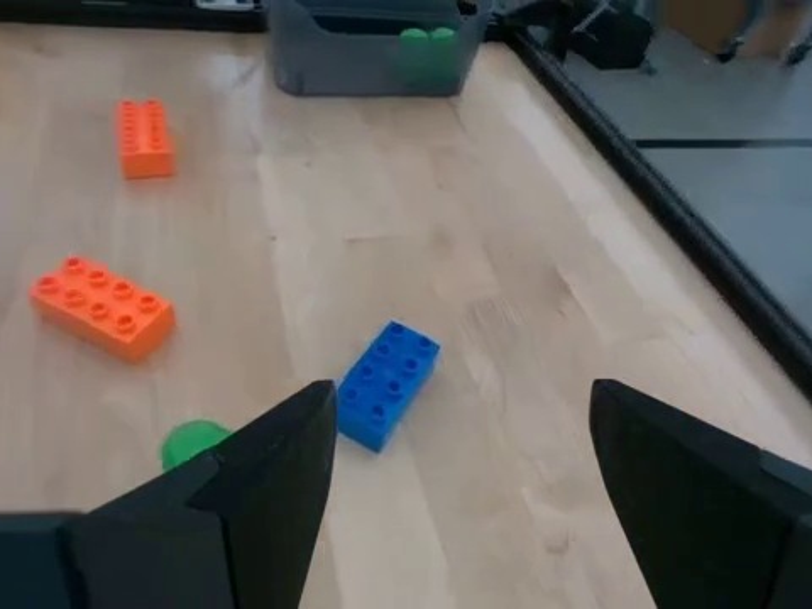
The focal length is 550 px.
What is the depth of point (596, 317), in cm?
34.6
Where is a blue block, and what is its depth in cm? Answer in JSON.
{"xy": [388, 381], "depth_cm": 26.2}
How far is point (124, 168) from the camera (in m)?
0.353
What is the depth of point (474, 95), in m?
0.517
